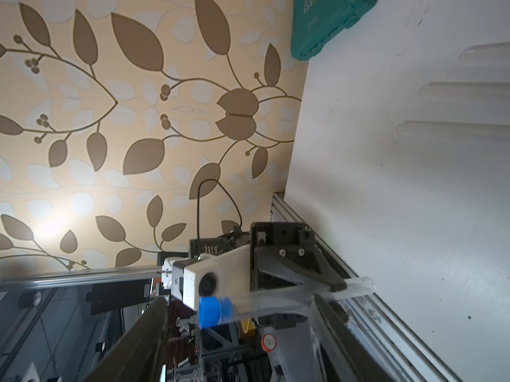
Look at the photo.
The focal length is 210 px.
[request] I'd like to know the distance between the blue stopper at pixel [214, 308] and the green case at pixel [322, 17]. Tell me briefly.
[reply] Roughly 57.7 cm.
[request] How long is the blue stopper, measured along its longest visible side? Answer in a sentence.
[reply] It measures roughly 2.2 cm.
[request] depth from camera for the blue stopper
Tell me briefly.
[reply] Roughly 13.8 cm.
